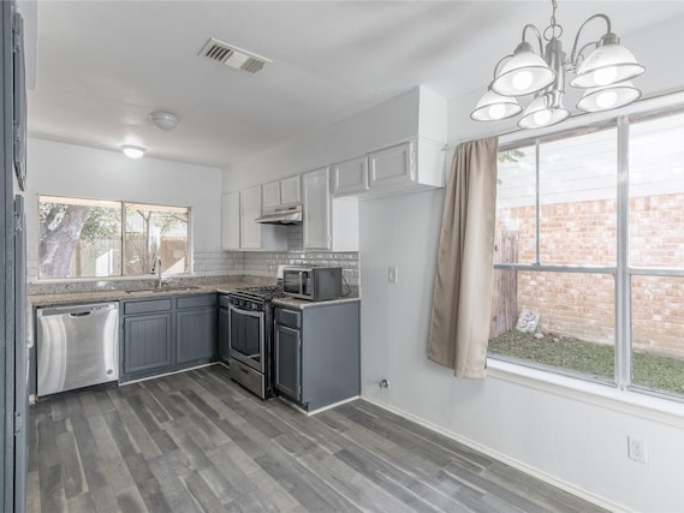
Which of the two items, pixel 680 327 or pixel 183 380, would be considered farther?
pixel 183 380

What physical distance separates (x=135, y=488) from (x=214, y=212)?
362cm

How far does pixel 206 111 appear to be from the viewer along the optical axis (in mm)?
3099

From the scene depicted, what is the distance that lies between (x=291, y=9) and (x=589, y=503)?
302 centimetres

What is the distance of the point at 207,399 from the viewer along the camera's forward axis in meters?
3.42

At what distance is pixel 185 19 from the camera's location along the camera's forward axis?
189 centimetres

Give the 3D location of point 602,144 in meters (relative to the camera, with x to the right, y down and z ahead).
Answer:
(1.51, -0.65, 2.07)

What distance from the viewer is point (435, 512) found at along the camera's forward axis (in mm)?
1935

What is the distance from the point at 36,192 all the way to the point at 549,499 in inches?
201

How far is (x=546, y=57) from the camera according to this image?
134cm

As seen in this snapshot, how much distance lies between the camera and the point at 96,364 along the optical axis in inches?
144

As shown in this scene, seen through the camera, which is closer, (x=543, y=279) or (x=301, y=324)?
(x=543, y=279)

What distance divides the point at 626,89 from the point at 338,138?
2.34 m

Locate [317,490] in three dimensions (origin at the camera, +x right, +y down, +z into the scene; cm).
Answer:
(-14, 136, 213)

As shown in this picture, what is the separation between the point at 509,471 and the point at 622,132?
6.94ft

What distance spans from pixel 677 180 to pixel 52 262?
17.5 ft

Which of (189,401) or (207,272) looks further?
(207,272)

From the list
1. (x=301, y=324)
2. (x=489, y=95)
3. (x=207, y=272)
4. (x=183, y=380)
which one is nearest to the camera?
(x=489, y=95)

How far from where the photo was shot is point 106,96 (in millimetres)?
2824

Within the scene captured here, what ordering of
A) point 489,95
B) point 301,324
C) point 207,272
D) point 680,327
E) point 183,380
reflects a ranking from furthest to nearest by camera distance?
point 207,272
point 183,380
point 301,324
point 680,327
point 489,95

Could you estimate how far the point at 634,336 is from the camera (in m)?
1.97

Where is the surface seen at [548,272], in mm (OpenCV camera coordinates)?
(1321, 100, 2292)

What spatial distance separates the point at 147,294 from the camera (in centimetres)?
397
